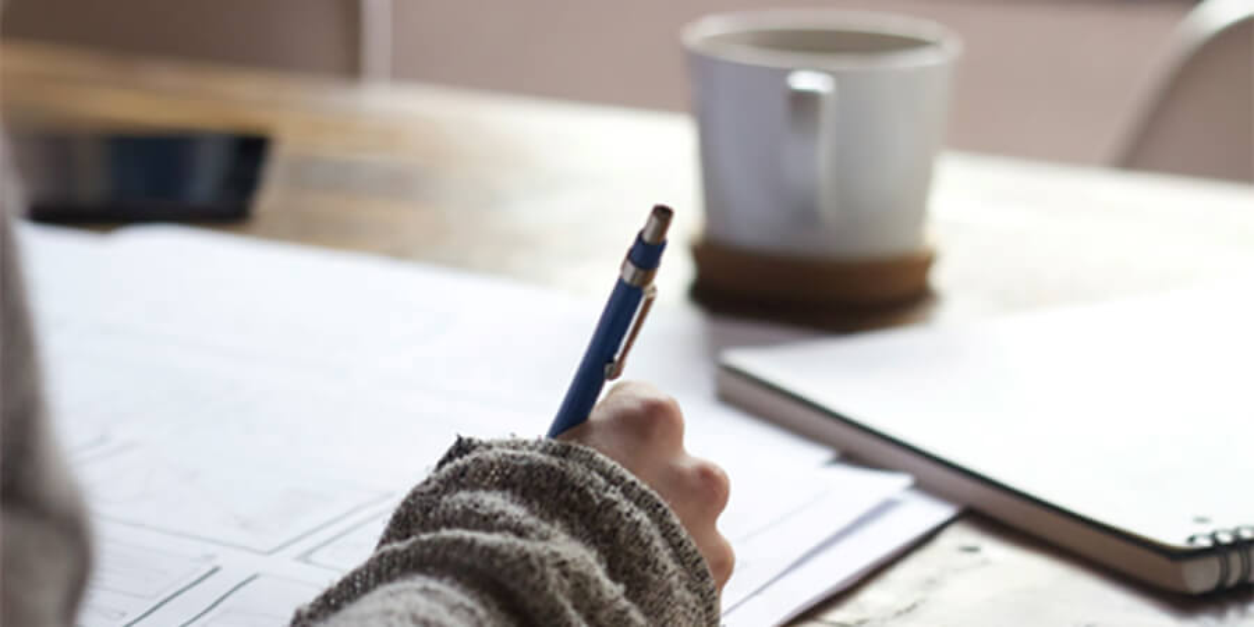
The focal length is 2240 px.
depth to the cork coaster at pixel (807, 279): 34.6 inches
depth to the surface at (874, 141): 33.8 inches
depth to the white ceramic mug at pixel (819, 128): 32.9 inches
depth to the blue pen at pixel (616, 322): 23.2 inches
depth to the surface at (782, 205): 34.3 inches
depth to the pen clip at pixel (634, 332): 23.3 inches
